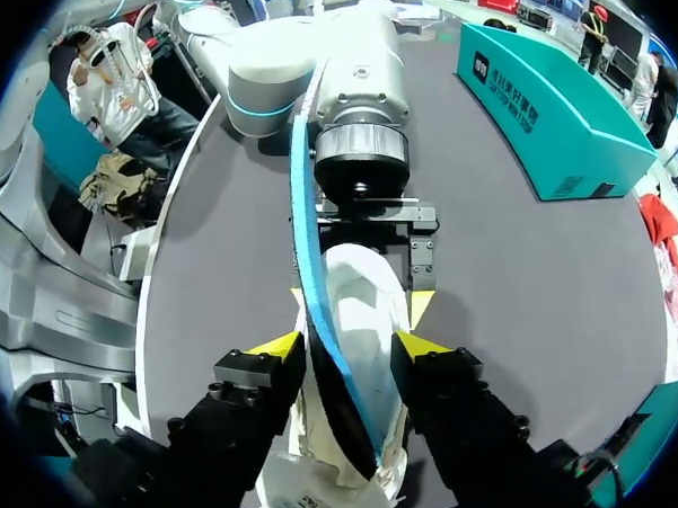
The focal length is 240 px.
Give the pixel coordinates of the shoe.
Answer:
[361, 315]

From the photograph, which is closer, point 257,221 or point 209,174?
point 257,221

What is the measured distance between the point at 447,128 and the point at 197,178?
0.451 meters

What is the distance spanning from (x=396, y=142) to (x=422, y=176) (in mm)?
172

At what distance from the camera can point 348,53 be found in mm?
180

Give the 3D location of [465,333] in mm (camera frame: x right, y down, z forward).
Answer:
(127, 82, 208)

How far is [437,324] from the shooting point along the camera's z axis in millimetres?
219

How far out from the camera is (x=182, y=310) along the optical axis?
0.925 feet

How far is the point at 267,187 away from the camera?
0.330 m

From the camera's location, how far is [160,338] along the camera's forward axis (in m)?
0.272

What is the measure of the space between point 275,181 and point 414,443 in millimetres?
374

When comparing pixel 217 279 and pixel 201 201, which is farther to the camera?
pixel 201 201

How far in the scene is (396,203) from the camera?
0.192 metres

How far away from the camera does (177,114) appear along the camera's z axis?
921 mm

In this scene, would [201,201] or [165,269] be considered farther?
[201,201]

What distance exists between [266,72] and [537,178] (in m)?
0.367

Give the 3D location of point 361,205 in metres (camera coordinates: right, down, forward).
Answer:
(0.019, -0.040, 0.196)

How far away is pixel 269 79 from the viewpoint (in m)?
0.196
